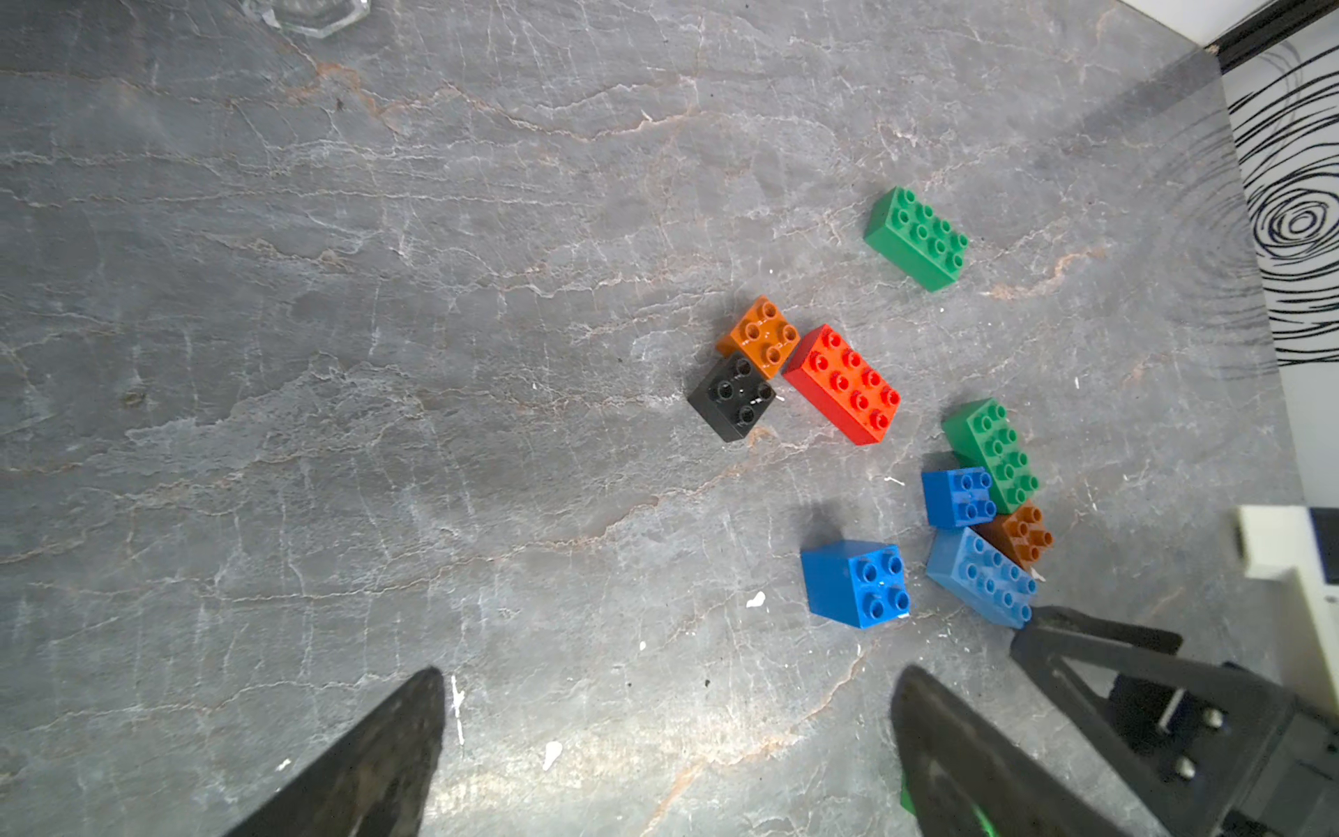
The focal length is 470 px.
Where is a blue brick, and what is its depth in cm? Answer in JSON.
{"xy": [853, 570], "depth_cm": 22.5}
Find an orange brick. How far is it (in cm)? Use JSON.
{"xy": [760, 335], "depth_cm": 24.4}
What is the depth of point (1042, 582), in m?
0.32
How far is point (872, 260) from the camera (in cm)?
31.0
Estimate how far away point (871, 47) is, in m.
0.34
